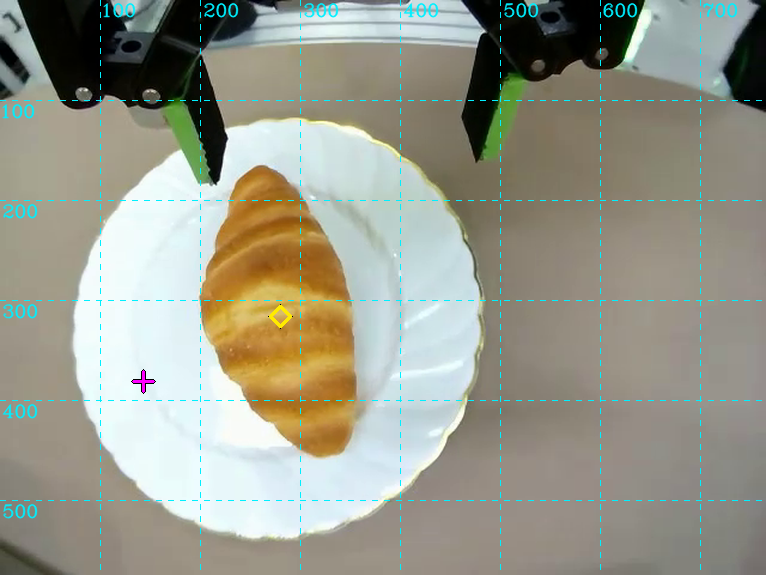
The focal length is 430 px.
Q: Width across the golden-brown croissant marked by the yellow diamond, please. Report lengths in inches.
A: 2.7
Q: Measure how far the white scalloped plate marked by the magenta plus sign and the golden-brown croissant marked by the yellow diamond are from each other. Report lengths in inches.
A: 3.9
